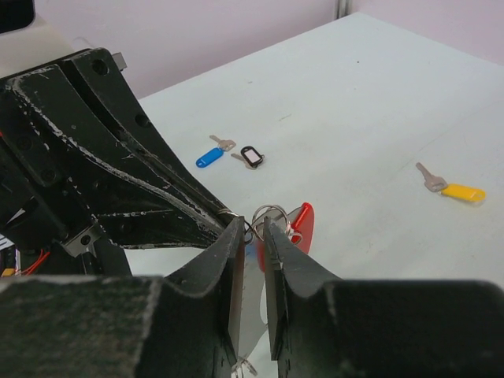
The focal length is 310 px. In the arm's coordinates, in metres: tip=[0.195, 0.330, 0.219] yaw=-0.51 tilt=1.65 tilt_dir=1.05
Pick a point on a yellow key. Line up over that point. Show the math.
Yellow key: pixel (455, 190)
Going straight down, the gripper lands at: (284, 352)
Offset right in the image ~ 0.222 m
Offset up in the image ~ 0.166 m
Image right, in the arm's axes = (cos(yaw), sin(yaw)) = (cos(-0.51), sin(-0.51)) = (0.873, -0.488)
Image up, in the arm's axes = (-sin(yaw), cos(yaw)) = (0.488, 0.873)
Move = offset right * image right + offset up * image up = 0.222 * (0.873, -0.488) + 0.166 * (0.488, 0.873) = (0.275, 0.037) m
Target = tip + move = (0.195, 0.330) + (0.275, 0.037) = (0.470, 0.367) m
Length of the move = sqrt(0.275**2 + 0.037**2) = 0.277 m
Lined up before the move (within 0.02 m)? 0.277 >= 0.02, so no
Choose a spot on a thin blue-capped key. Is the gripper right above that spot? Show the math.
Thin blue-capped key: pixel (216, 153)
Going straight down, the gripper lands at: (284, 352)
Offset right in the image ~ -0.085 m
Offset up in the image ~ 0.286 m
Image right, in the arm's axes = (cos(yaw), sin(yaw)) = (cos(-0.51), sin(-0.51)) = (0.873, -0.488)
Image up, in the arm's axes = (-sin(yaw), cos(yaw)) = (0.488, 0.873)
Move = offset right * image right + offset up * image up = -0.085 * (0.873, -0.488) + 0.286 * (0.488, 0.873) = (0.065, 0.291) m
Target = tip + move = (0.195, 0.330) + (0.065, 0.291) = (0.260, 0.621) m
Length of the move = sqrt(0.065**2 + 0.291**2) = 0.298 m
Lined up (within 0.02 m)? 0.298 >= 0.02, so no
